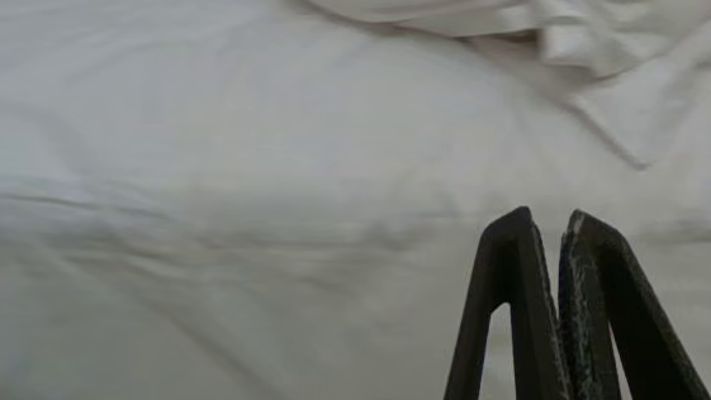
Estimate the real-world distance between pixel (x=388, y=19) and the bed at pixel (x=190, y=319). In m, please.
About 0.208 m apart.
i need the depth for the bed at pixel (x=190, y=319)
In m, please.
The bed at pixel (x=190, y=319) sits about 0.489 m away.
camera to pixel (x=20, y=289) distance pls
In m, please.
About 0.498 m.
How much farther away does pixel (x=388, y=19) sit than pixel (x=622, y=213)? In m, please.
0.084 m farther.
Estimate the distance from the camera to pixel (x=264, y=284). In m, please.
Looks like 0.466 m.
